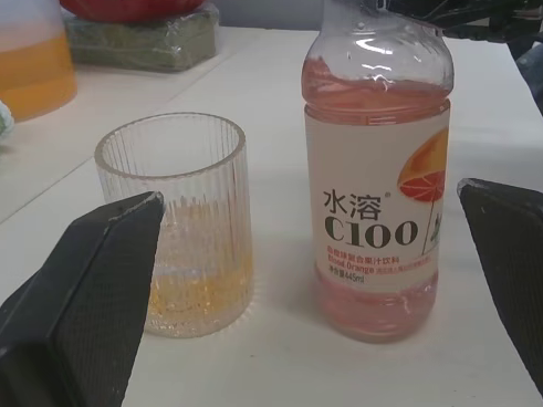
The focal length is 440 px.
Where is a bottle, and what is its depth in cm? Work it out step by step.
Pixel: (378, 69)
Edges: (306, 118), (448, 118)
Size in pixels = 448 - 306 = 142 px
Real size ~ 5.7 cm
Depth = focal length * real size / size in pixels = 440 * 5.7 / 142 = 17.7 cm
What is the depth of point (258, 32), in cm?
77.7
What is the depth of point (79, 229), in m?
0.074
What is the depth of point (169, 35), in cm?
55.4
